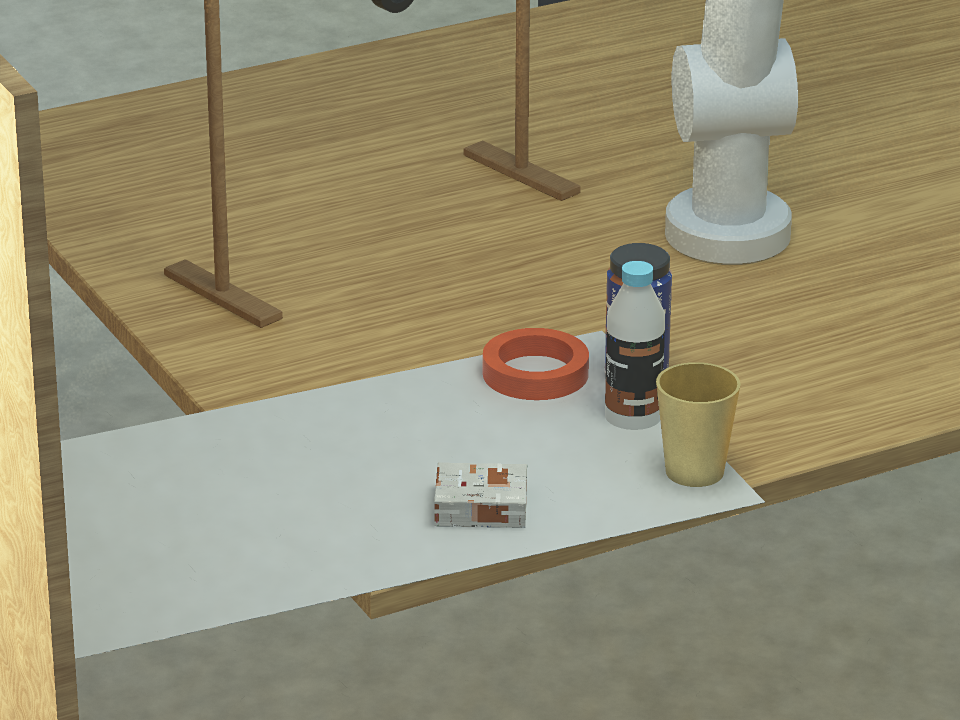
The depth at the cup seen at (x=696, y=421) is 3.19 meters.
The depth at the box seen at (x=480, y=495) is 3.17 meters.
The depth at the point at (x=186, y=641) is 4.49 meters.
The depth at the point at (x=695, y=193) is 3.66 meters.
The depth at the bottle seen at (x=634, y=350) is 3.29 meters.
The depth at the point at (x=68, y=370) is 5.13 meters.
